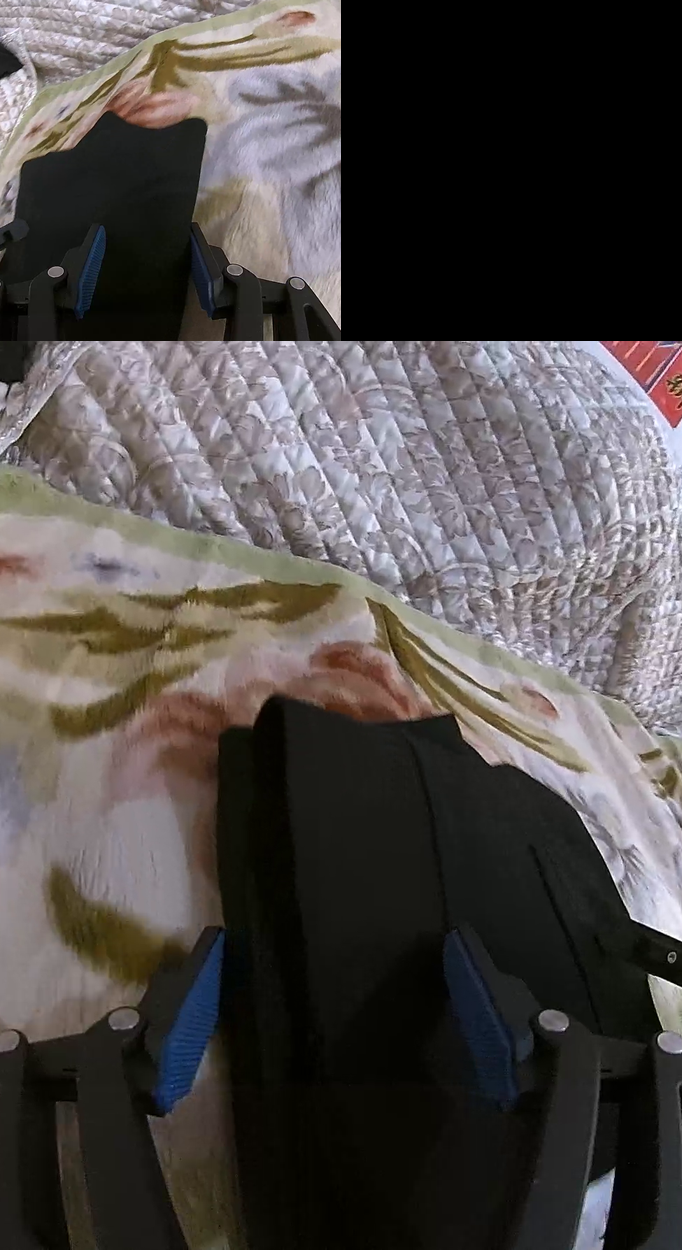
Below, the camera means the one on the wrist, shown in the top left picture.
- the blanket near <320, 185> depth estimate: 3.9 inches.
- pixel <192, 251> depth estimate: 4.0 inches.
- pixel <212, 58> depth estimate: 9.1 inches.
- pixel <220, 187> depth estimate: 5.2 inches.
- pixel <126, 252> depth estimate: 4.8 inches.
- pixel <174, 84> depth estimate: 9.2 inches.
